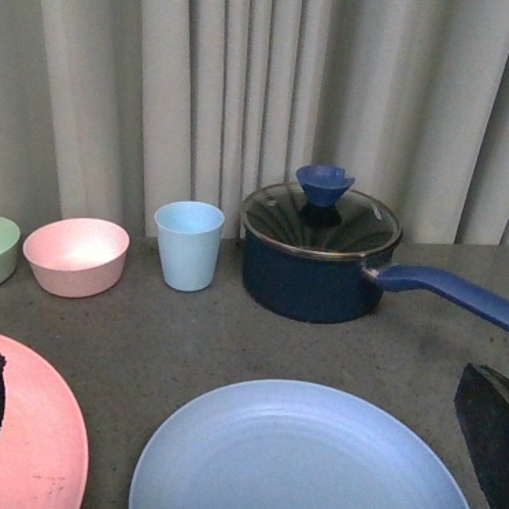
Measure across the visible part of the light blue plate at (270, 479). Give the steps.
Actual span ≈ 22.2 cm
Opposite edges: (133, 479), (453, 479)
Span in the image = 453 - 133 = 320 px
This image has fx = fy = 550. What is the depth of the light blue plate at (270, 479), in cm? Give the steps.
Depth = focal length · actual span / span in the image = 550 · 22.2 / 320 = 38.2 cm
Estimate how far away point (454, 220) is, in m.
0.719
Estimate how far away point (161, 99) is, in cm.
62.6
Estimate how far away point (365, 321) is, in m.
0.573
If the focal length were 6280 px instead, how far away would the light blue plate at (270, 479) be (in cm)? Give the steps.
Depth = focal length · actual span / span in the image = 6280 · 22.2 / 320 = 435.7 cm
